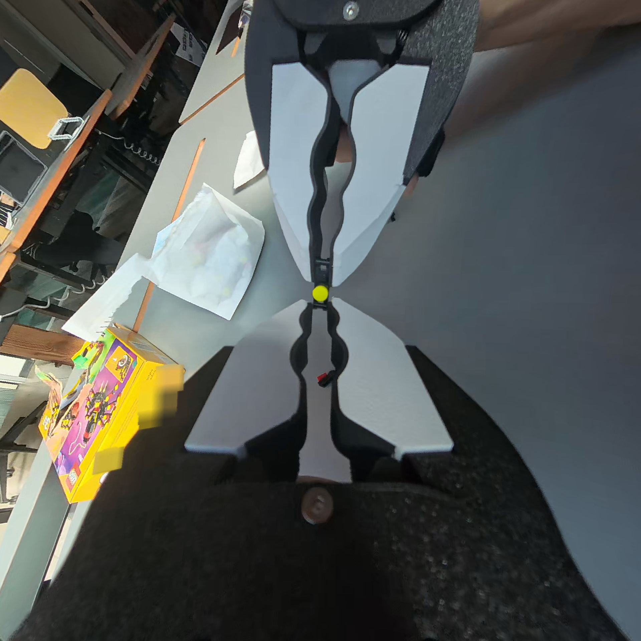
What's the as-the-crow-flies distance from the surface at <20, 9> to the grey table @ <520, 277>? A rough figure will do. Approx. 241 inches
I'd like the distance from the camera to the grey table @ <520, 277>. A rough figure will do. Approx. 7 inches
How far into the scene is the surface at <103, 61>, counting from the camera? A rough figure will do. Approx. 157 inches
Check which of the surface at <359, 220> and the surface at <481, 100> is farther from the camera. The surface at <481, 100>
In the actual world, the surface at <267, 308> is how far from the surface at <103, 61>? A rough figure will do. Approx. 245 inches
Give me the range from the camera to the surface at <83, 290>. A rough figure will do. Approx. 56 inches
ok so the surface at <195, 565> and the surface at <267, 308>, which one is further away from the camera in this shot The surface at <267, 308>
